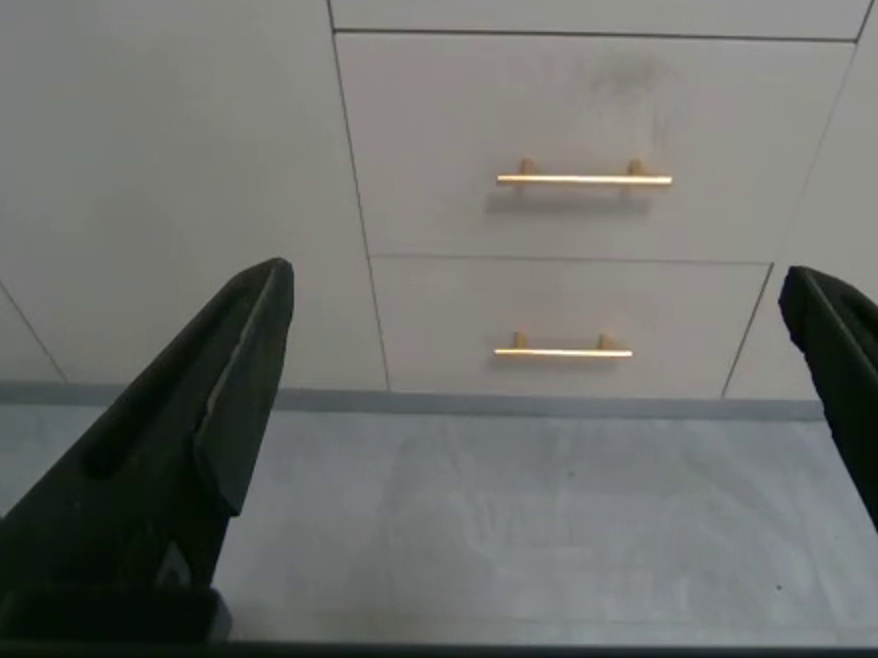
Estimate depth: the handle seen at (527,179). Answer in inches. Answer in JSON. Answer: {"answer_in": 23.9}
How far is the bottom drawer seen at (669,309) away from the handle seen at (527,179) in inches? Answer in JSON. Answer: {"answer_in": 10.1}
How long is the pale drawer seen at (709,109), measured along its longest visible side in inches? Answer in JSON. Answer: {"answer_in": 16.8}
